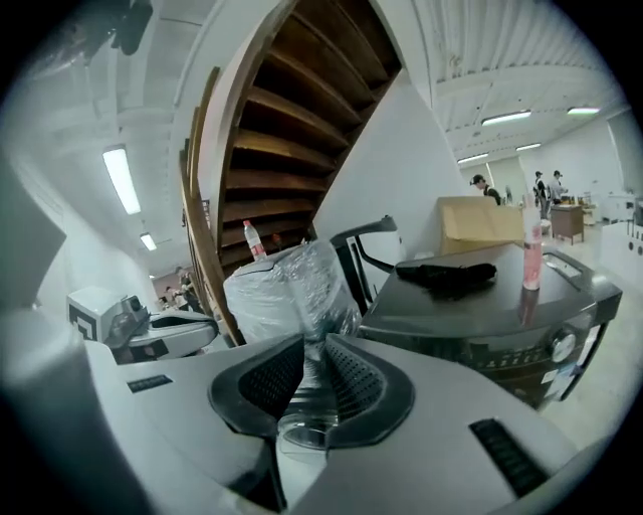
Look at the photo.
Where along the depth axis is the wooden staircase @ [291, 131], counting from the camera? Round it. Don't use digits. -> thirty-seven inches
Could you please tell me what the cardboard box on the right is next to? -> The dark, shiny-topped appliance
Camera-to-point at [367, 230] range? Round it. Don't use digits. -> forty-six inches
Let me check the distance from the wooden staircase @ [291, 131] to the point @ [445, 276]. Round it. Don't use digits. -> fifty-one inches
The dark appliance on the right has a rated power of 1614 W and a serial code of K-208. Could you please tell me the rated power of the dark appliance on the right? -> 1614 W
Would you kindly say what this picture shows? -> A fisheye view from a gripper holding a clear plastic bottle in a bright white room with a wooden staircase, a plastic-wrapped object and a dark machine.
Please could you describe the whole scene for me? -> A wide-angle camera looks past a gripper with dark perforated pads holding a clear bottle, towards a plastic-wrapped bundle and a dark appliance with a pink-toned bottle on top. Behind them, a brown wooden staircase rises against a white wall. A few people stand in the background on the right of a large, white room lit by ceiling lights.
